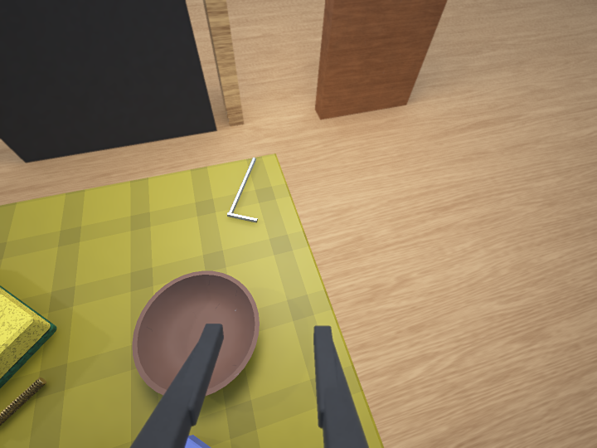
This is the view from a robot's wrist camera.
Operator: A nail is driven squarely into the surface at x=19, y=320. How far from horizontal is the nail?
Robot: approximately 89°
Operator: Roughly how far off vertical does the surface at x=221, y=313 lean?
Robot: approximately 88°
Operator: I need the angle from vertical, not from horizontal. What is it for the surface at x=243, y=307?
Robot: approximately 39°
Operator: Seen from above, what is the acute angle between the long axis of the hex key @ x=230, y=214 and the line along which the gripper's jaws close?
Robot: approximately 78°
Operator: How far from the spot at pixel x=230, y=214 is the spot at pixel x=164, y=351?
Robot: approximately 118 millimeters
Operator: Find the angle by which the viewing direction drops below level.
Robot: approximately 57°
